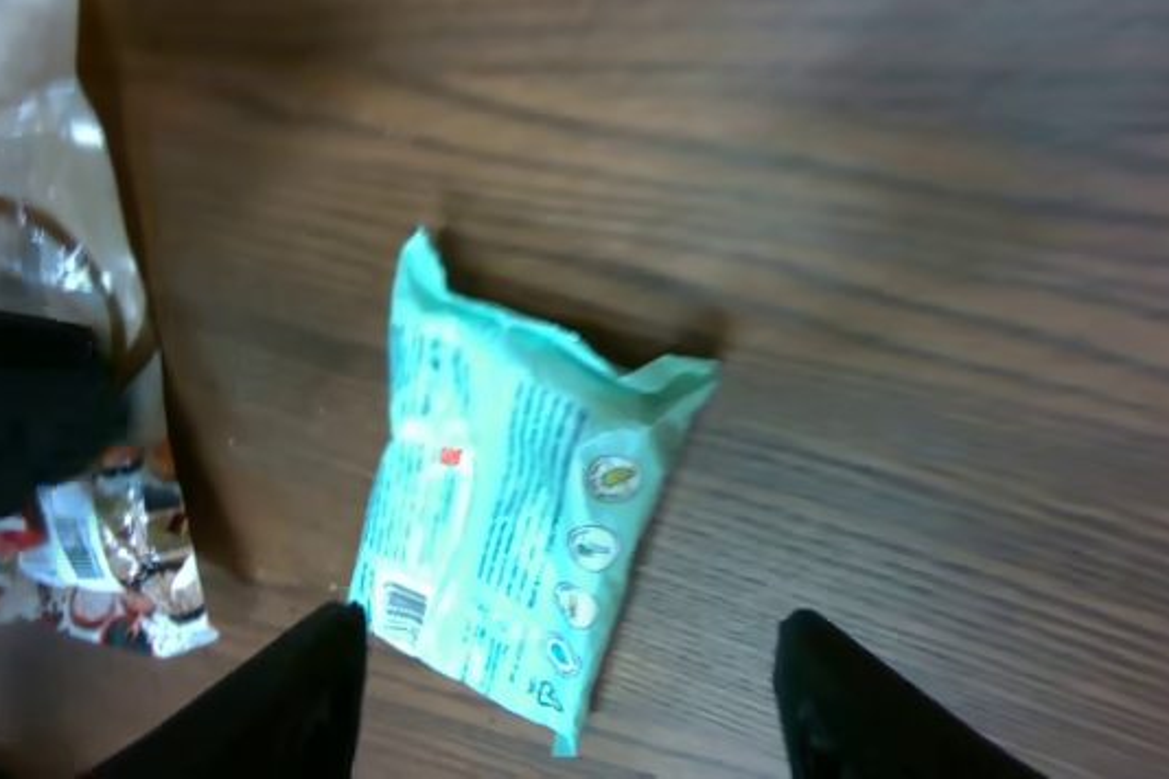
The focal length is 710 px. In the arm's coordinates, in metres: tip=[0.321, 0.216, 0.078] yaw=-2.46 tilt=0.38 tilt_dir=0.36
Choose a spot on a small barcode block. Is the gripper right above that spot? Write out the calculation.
Small barcode block: at (401, 609)
Going straight down, the gripper lands at: (702, 428)
Error right in the image ≈ -0.078 m
Error up in the image ≈ -0.060 m
Image right, in the arm's axes = (cos(yaw), sin(yaw)) = (cos(-2.46), sin(-2.46)) = (-0.777, -0.630)
Image up, in the arm's axes = (-sin(yaw), cos(yaw)) = (0.630, -0.777)
Move = error right · image right + error up · image up = -0.078 · (-0.777, -0.630) + (-0.060) · (0.630, -0.777) = (0.023, 0.096) m
Target = tip + move = (0.321, 0.216) + (0.023, 0.096) = (0.344, 0.312) m
Length of the move = √(0.023² + 0.096²) = 0.099 m
Lined up (within 0.02 m)? 0.099 ≥ 0.02, so no
